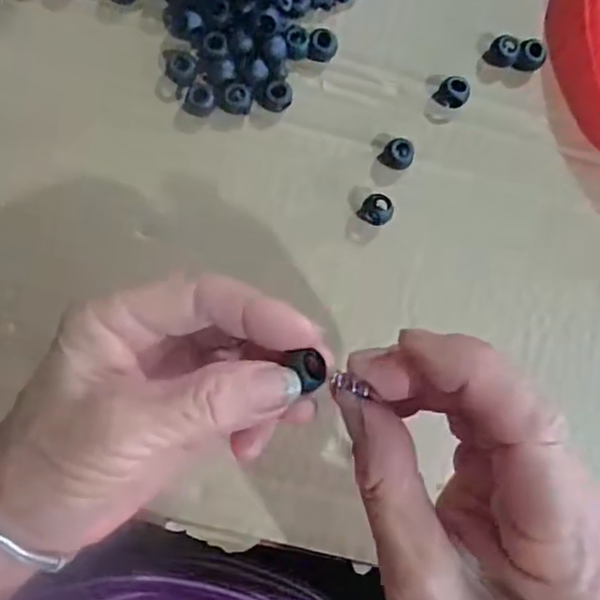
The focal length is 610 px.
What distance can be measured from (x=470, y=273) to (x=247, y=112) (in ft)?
0.47

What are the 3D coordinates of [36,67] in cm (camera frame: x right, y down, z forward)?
(-13.3, -11.7, 30.9)

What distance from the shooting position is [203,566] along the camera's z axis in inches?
13.06

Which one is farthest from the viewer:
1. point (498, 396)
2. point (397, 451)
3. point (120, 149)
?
point (120, 149)

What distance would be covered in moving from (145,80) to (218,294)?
0.17 m

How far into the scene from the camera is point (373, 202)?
1.010 ft

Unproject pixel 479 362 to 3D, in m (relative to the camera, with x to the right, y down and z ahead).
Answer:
(0.048, 0.017, 0.163)

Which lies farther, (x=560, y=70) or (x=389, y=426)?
(x=560, y=70)

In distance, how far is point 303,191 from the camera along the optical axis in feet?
1.05

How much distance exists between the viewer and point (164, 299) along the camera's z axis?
0.20 m

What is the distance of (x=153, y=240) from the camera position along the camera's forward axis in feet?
1.01

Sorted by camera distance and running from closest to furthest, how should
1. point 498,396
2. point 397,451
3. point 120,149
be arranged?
point 498,396 < point 397,451 < point 120,149

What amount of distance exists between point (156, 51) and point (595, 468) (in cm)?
31.2

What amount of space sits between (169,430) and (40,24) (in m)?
0.24

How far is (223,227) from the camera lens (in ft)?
1.03

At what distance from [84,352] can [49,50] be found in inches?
7.47

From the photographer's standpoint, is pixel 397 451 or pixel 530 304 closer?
pixel 397 451

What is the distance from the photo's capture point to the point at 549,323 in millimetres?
320

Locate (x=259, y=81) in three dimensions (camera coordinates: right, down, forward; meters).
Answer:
(-0.020, -0.110, 0.307)

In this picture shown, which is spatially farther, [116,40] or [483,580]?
[116,40]

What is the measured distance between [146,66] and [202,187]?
0.223ft

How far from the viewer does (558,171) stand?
0.33m

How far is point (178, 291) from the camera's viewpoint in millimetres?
202
